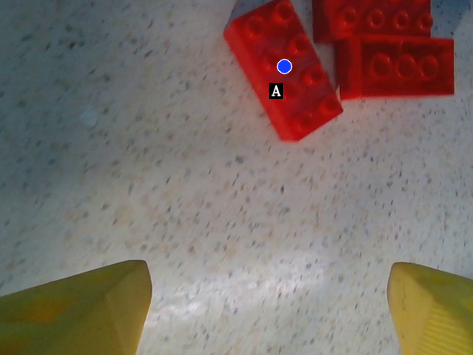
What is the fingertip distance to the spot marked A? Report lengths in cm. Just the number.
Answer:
9.8
